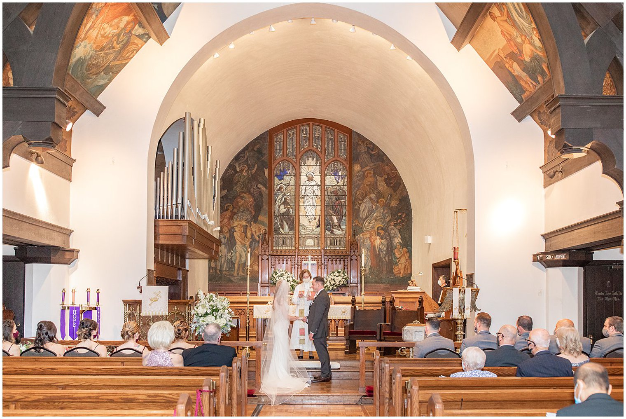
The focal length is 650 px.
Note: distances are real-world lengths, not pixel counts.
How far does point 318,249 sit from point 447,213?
5.19 m

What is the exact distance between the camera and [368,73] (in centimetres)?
1441

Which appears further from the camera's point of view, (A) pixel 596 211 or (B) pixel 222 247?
(B) pixel 222 247

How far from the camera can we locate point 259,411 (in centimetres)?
789

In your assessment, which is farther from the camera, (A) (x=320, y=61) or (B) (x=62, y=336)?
(A) (x=320, y=61)

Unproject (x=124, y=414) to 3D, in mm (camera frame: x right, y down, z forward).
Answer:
(-1174, 1275, 4059)

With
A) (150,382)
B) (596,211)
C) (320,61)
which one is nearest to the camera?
(150,382)

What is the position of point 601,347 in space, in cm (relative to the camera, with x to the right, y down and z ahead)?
(309, 148, 699)

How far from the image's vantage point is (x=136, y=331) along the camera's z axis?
6.73 metres

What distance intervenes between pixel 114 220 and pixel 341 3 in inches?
180

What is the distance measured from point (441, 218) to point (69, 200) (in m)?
8.18

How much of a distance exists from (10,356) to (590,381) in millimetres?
5459

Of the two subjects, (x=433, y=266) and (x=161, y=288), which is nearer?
(x=161, y=288)

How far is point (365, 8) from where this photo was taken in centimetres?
947

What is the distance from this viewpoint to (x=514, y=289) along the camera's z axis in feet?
32.1

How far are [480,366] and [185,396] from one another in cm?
277

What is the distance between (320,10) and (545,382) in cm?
655

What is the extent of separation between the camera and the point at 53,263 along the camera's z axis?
9.27 metres

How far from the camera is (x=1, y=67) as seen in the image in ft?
15.6

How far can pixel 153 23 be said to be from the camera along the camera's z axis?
893 centimetres

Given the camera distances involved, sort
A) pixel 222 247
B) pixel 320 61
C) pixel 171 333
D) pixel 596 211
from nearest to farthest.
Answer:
pixel 171 333 < pixel 596 211 < pixel 320 61 < pixel 222 247

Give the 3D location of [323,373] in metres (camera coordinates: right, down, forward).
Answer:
(0.16, 2.34, 9.32)

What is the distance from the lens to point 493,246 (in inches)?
388
